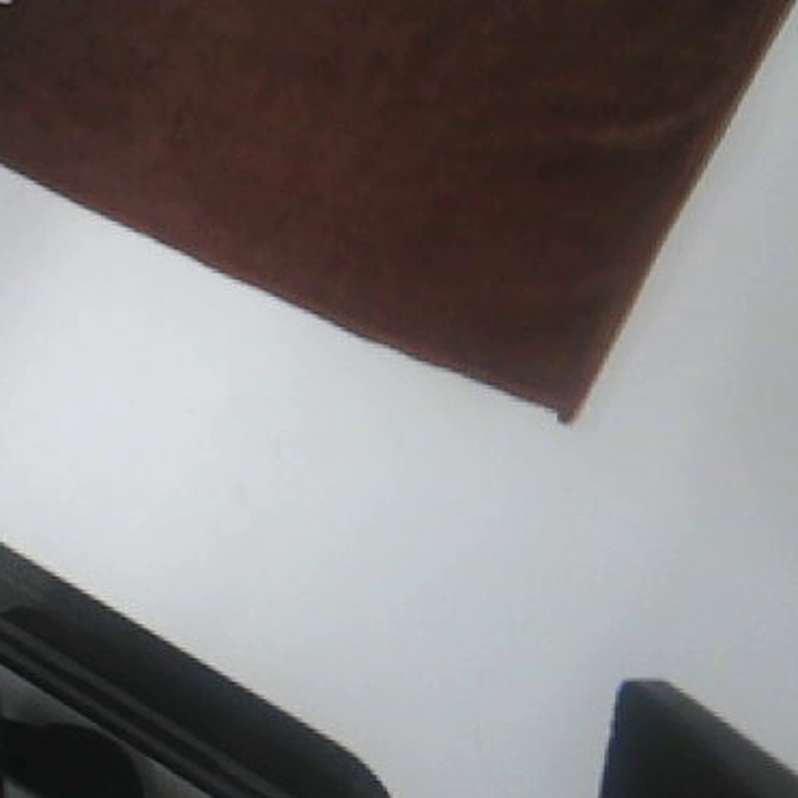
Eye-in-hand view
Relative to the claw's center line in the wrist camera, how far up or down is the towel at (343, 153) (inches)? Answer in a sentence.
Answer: Looking through the wrist camera, the vertical separation between the gripper's forward line and the towel at (343, 153) is 1.6 inches up.
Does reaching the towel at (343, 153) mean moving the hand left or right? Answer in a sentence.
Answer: To bring the tool in line with the towel at (343, 153), nudge it right.
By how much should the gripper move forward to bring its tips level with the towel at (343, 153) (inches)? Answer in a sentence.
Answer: Ignoring sideways offset, the towel at (343, 153) is ahead of the fingertips along the approach axis by 13.0 inches.
